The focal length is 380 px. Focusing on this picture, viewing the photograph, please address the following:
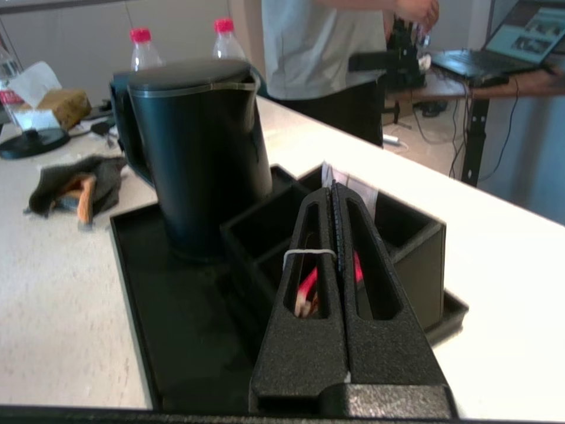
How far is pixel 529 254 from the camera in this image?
13.94 inches

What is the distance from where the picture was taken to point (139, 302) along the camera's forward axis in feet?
1.22

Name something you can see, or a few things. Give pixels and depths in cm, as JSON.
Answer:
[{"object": "kettle", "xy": [199, 153], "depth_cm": 35.4}]

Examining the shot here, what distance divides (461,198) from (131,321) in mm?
390

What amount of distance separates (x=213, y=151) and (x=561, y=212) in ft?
4.70

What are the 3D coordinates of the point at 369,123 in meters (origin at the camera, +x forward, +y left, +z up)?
(1.192, -0.276, 0.280)

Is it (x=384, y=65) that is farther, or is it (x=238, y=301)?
(x=384, y=65)

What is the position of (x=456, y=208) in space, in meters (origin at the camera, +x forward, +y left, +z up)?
(0.437, -0.205, 0.005)

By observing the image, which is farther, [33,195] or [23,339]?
[33,195]

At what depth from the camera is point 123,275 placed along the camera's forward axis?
0.39 metres

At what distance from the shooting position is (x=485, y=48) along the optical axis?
1.25 meters

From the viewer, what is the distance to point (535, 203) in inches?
54.72

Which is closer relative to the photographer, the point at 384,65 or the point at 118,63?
the point at 384,65

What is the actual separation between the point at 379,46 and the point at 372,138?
0.897 feet

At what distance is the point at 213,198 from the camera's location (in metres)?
0.38

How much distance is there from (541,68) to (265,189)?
104.4 cm

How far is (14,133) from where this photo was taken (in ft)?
3.10

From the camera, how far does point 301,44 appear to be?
3.402 ft
